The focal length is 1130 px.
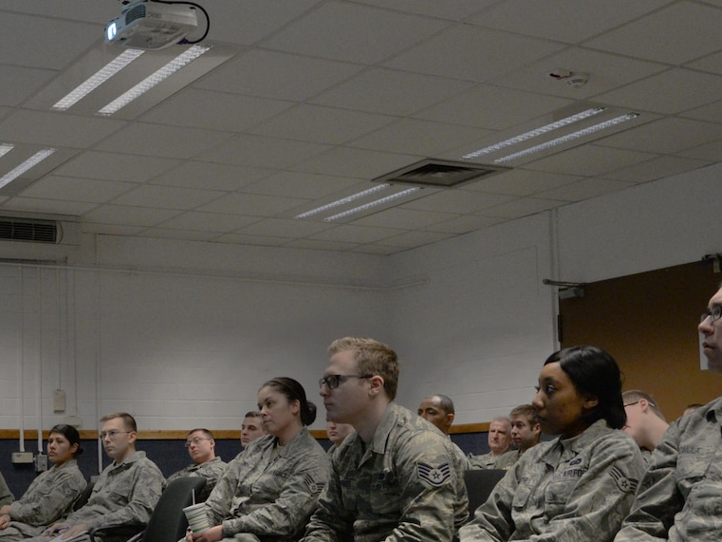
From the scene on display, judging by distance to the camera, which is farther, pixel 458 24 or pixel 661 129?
pixel 661 129

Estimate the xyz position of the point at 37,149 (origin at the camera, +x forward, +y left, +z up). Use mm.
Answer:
(6898, 1996, 746)

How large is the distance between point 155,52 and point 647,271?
419 cm

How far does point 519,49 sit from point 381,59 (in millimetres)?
655

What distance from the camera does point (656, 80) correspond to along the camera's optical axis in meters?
6.25

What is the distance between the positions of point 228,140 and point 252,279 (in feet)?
10.4

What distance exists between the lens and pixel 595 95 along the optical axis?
6453 mm

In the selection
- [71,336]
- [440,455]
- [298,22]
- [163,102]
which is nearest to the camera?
[440,455]

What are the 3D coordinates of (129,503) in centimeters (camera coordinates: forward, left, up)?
(559, 118, -118)

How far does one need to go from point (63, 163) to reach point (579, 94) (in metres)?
3.18

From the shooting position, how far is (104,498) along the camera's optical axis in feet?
19.1

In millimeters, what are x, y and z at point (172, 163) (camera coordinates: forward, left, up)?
(7338, 1231, 686)

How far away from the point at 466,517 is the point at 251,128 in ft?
11.3

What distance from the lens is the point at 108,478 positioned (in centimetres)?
591

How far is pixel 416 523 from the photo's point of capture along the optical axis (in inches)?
120

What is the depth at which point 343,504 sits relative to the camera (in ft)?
11.2

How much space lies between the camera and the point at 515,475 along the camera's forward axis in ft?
9.99

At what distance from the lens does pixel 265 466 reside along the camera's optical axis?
4398 millimetres

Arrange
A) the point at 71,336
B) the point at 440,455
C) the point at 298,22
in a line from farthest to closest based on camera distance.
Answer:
1. the point at 71,336
2. the point at 298,22
3. the point at 440,455

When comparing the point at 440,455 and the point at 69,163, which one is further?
the point at 69,163

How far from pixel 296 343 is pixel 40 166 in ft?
11.3

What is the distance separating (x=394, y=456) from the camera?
3.22m

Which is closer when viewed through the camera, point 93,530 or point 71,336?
point 93,530
